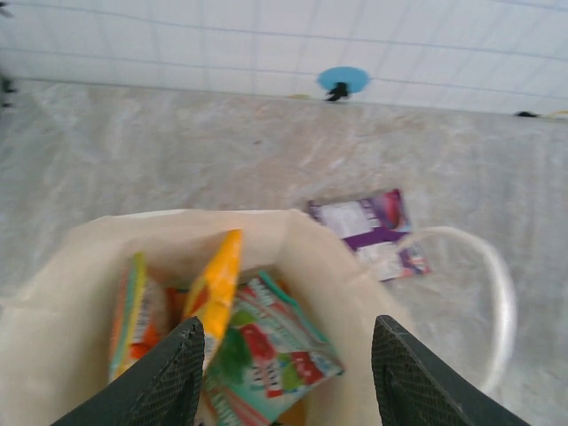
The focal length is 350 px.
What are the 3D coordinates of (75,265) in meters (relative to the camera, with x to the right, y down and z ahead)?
(-0.127, 0.031, 0.212)

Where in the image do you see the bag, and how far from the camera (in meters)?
[71, 257], 0.208 meters

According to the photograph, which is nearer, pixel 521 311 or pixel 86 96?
pixel 521 311

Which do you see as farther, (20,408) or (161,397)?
(20,408)

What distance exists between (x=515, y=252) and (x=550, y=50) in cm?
32.8

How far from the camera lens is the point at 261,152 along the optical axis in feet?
1.80

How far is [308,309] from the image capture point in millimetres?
345

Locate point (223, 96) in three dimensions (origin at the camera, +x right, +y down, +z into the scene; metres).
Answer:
(-0.101, -0.200, 0.587)

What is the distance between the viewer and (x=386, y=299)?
0.25 metres

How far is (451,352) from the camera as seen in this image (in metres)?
0.46

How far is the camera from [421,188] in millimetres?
559

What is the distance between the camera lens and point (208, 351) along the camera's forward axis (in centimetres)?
23.4

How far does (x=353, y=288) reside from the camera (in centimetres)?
26.6

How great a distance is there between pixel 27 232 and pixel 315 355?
1.330ft

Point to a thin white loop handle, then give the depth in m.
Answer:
[498, 297], 0.495 m

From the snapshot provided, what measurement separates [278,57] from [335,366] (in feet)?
1.51

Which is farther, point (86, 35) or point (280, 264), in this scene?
point (86, 35)

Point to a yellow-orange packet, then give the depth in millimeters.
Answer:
(217, 283), 249 millimeters

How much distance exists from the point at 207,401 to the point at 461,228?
1.460 feet

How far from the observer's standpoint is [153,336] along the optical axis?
0.25 metres
